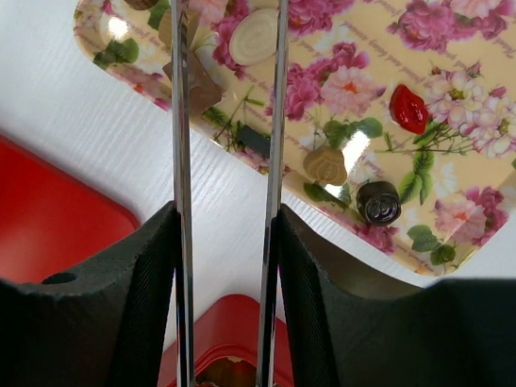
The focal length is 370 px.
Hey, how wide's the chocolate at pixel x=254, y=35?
About 2.6 cm, judging by the image.
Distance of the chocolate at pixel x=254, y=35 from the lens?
About 21.2 cm from the camera.
